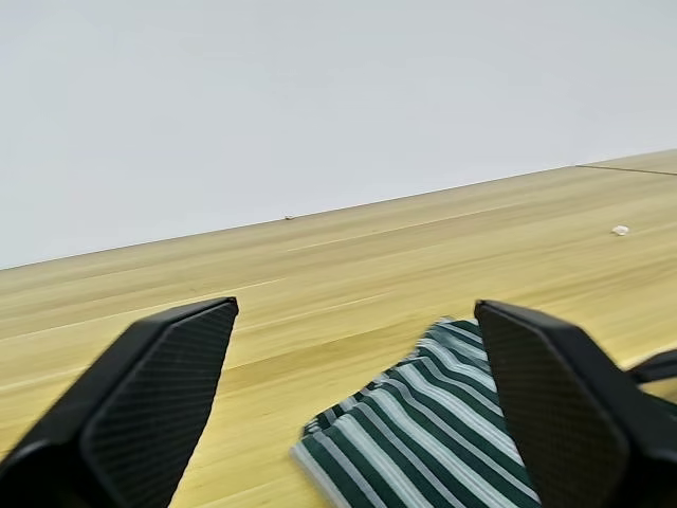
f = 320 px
What's the distance from my viewpoint to the pale wall seen at (318, 95)?
A: 41 cm B: 105 cm C: 66 cm
Answer: C
What's the distance from my viewpoint to pixel (339, 463)?
A: 7 cm B: 35 cm C: 12 cm D: 21 cm
Answer: D
What's the distance from my viewpoint to pixel (421, 144)?
A: 47 cm B: 76 cm
Answer: B
